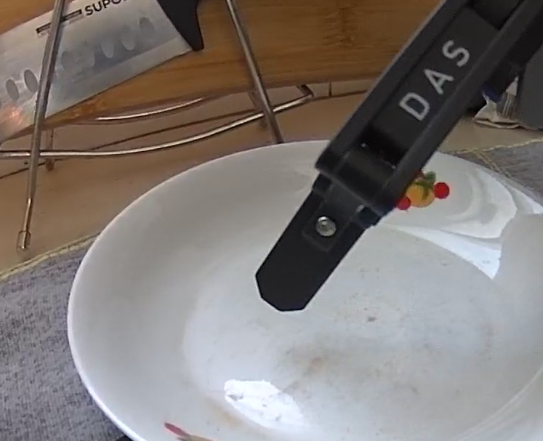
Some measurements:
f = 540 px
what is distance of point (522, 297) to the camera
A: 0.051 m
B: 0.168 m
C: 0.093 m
B

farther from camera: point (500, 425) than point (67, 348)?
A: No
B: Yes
A

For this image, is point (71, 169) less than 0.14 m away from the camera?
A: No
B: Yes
A

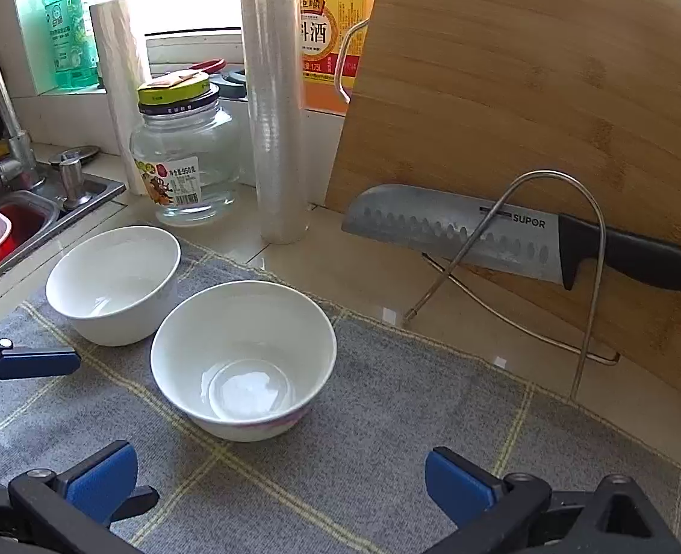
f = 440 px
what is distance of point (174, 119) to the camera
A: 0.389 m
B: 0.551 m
A

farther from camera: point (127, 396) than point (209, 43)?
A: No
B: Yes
A

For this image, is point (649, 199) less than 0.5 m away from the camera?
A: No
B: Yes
B

